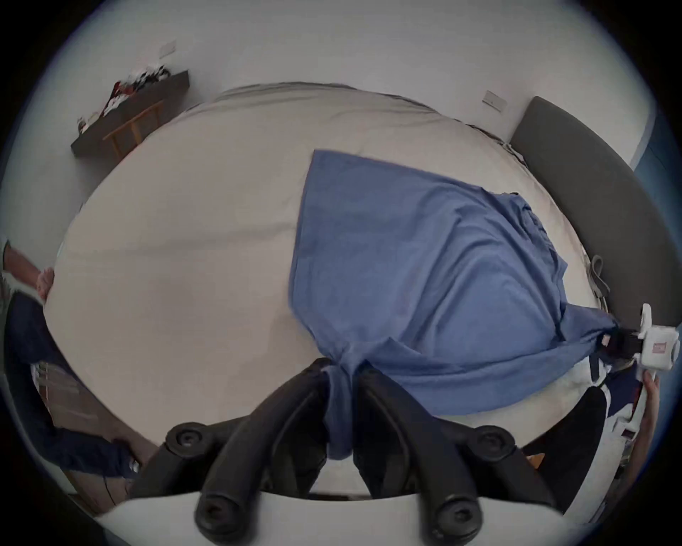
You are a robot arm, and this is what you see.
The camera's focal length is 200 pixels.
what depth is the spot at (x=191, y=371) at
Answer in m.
approx. 0.161 m

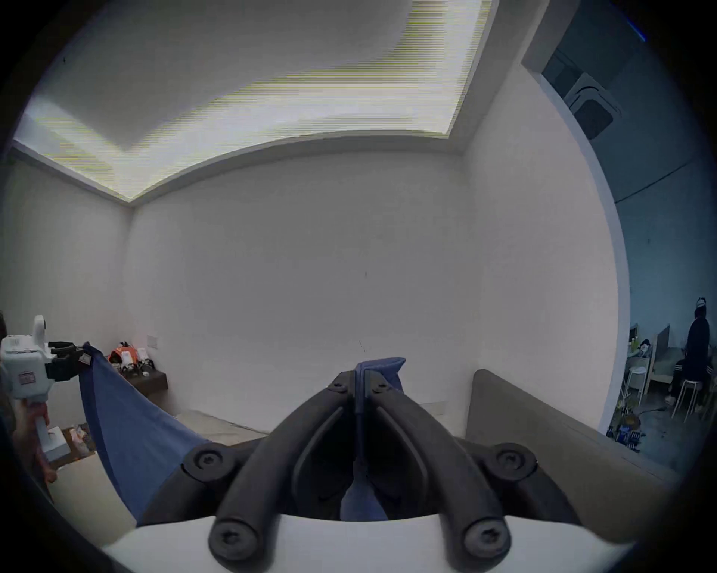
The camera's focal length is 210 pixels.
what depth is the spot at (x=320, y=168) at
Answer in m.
approx. 1.226 m

